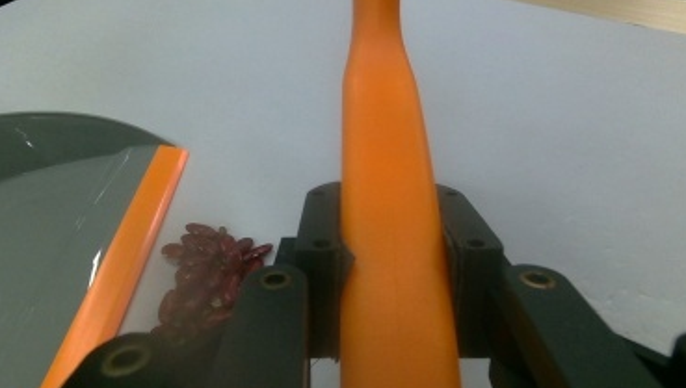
The photo places the spot at [430, 349] at a depth of 7 cm.
The distance between the camera and the spot at [233, 97] comes out to 28 cm.
The direct distance between the spot at [285, 108] and the spot at [560, 297] works out to 22 cm.
In camera coordinates, the spot at [285, 108] has a depth of 26 cm.
Seen from the camera, the spot at [636, 179] lies at a depth of 20 cm.
The spot at [142, 229] lies at a distance from the spot at [129, 225] of about 1 cm.
The camera sees the spot at [142, 229] at a depth of 20 cm.
